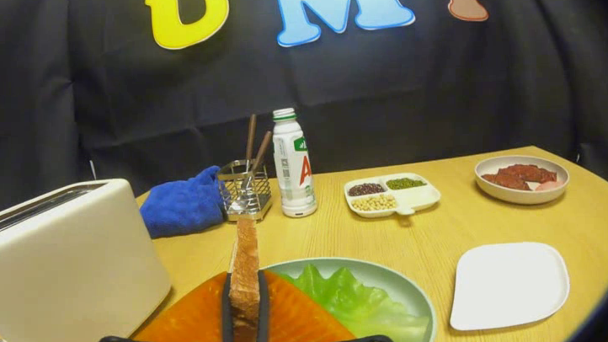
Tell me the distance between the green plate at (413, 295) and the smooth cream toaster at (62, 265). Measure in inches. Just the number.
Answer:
11.7
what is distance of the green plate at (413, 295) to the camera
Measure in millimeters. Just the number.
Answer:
220
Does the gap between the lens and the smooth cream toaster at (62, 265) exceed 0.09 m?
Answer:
Yes
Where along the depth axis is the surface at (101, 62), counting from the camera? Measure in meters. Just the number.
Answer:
0.691
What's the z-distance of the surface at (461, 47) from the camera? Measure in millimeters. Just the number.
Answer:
547
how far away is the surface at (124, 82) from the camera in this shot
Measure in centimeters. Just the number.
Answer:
70.4
